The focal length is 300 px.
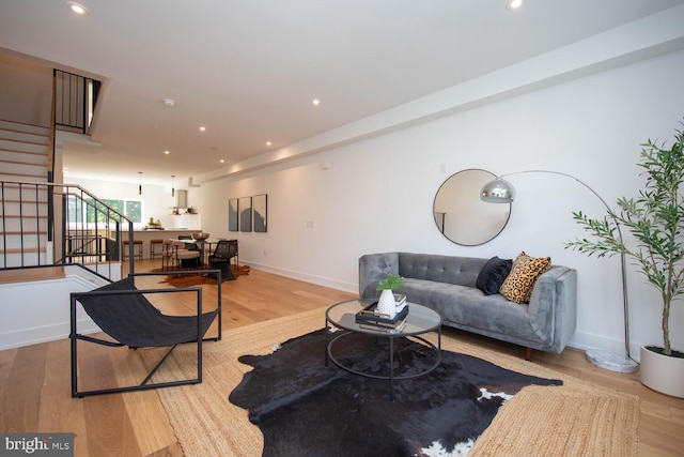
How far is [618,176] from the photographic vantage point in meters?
2.69

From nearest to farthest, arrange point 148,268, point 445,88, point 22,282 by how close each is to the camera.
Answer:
point 22,282
point 445,88
point 148,268

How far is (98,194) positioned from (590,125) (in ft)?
45.7

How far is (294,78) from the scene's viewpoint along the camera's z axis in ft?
11.1

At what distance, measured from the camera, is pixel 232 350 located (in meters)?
2.68

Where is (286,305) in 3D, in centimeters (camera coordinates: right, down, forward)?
(-78, 109, 418)

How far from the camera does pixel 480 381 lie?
2.17 metres

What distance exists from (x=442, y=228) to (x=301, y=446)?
9.88 ft

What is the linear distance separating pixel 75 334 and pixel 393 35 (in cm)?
332

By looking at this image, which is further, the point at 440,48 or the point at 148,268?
the point at 148,268

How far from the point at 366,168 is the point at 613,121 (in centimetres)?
300

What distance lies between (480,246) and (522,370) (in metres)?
1.53

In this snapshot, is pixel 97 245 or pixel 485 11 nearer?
pixel 485 11

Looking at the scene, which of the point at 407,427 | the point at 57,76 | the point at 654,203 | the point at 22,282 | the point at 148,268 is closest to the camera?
the point at 407,427

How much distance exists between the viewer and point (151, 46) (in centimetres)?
280

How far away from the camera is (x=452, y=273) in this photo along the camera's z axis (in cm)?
353

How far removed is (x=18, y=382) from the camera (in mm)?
2107

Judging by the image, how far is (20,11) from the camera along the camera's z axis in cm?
236

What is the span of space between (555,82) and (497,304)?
2.30 meters

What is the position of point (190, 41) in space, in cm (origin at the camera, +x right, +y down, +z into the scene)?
(-138, -171, 271)

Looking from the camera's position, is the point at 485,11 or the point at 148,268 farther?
the point at 148,268

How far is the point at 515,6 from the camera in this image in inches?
88.5

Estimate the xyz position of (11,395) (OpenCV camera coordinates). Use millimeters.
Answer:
(-2171, 1094, 1947)
